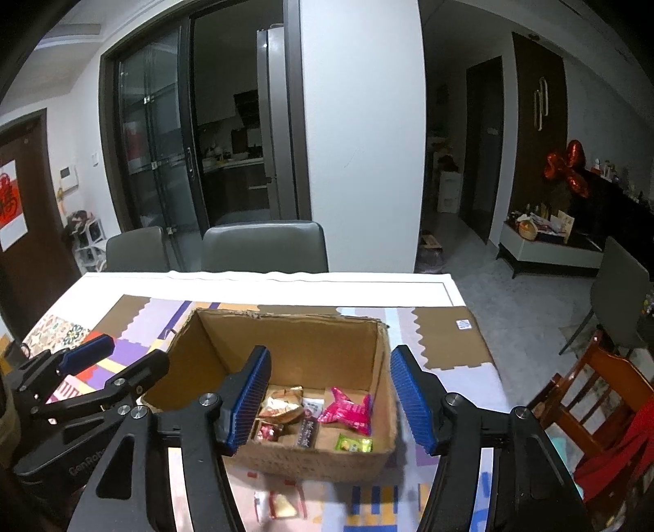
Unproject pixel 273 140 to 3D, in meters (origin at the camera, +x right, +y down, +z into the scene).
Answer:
(-0.339, -0.834, 1.292)

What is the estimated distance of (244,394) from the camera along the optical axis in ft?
0.27

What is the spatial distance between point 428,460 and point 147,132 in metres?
2.06

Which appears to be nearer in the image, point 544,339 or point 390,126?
point 390,126

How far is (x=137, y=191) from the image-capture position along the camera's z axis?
1404 millimetres

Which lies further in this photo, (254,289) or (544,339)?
(544,339)

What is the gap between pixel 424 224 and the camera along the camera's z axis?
2.79 m

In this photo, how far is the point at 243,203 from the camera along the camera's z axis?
10.699 ft

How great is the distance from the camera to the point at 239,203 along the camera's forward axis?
3.26 metres

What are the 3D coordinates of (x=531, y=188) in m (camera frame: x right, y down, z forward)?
(1.844, -0.860, 1.643)

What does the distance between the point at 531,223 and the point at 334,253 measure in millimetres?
1672

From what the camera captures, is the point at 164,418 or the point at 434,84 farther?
the point at 434,84

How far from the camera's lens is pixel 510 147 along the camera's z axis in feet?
5.29

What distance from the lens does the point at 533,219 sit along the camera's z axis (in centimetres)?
158.7

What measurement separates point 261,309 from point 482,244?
2.61 meters

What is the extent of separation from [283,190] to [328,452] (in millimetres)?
1471

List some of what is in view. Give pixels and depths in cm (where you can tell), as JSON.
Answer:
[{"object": "yellow snack", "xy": [280, 506]}, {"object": "wooden chair", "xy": [593, 393]}, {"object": "open cardboard box", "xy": [286, 348], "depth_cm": 30.0}, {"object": "dark bar", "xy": [309, 434], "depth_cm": 27.4}]

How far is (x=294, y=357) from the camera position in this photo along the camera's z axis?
0.31m
